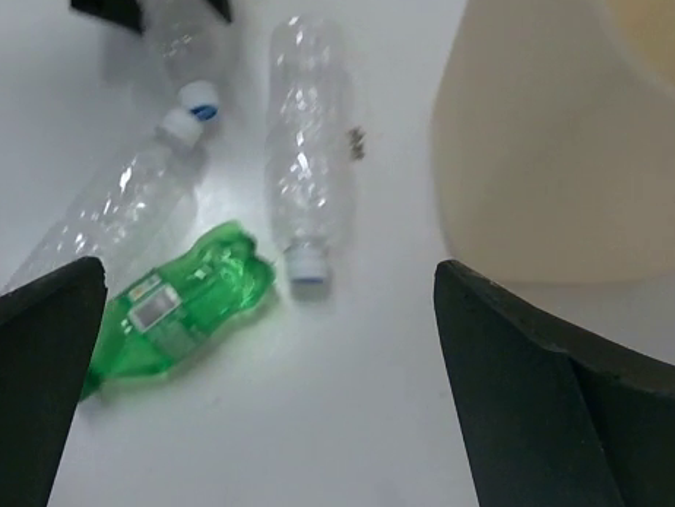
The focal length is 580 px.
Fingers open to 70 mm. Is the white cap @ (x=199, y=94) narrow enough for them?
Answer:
Yes
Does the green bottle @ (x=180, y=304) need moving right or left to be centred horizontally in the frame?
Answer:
right
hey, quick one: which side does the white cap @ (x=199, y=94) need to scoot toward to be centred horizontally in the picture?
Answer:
right
